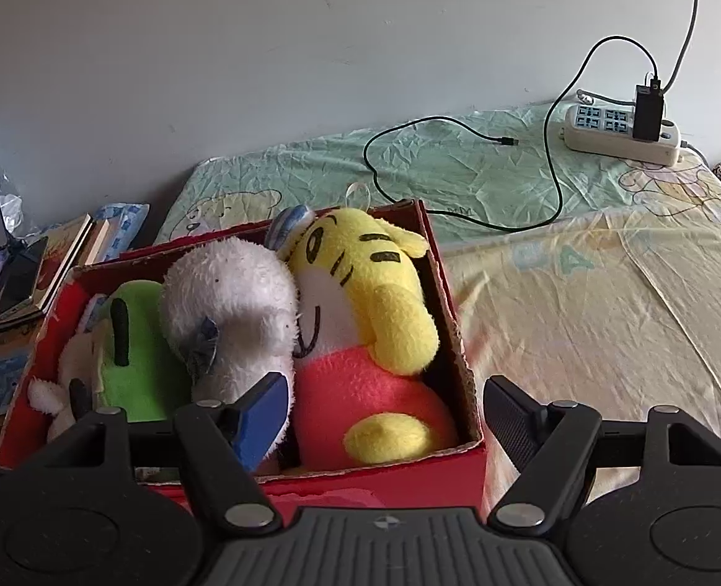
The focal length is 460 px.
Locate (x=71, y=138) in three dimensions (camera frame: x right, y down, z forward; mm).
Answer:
(-520, -264, 672)

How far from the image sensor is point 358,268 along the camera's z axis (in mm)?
226

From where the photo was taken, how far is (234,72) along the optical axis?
625 millimetres

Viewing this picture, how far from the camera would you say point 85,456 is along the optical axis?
0.244 ft

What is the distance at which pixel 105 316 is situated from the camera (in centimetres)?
24.4

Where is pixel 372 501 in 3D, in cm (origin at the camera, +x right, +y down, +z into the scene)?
(0.4, 9.8, 20.2)

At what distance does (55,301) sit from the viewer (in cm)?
30.2

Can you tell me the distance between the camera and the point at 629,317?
35.5cm

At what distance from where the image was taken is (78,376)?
0.267 m

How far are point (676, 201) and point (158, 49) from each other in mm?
751

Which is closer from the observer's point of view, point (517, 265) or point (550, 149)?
point (517, 265)

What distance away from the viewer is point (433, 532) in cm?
5.5

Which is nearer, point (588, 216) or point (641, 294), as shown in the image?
point (641, 294)

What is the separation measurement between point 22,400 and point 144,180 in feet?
1.932

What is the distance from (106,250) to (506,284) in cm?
54.3

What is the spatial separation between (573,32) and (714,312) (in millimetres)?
489

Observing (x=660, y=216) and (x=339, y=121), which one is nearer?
(x=660, y=216)

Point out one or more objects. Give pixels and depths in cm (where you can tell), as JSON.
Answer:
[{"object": "black cable", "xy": [508, 141]}, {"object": "power strip", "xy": [623, 133], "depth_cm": 51.1}]
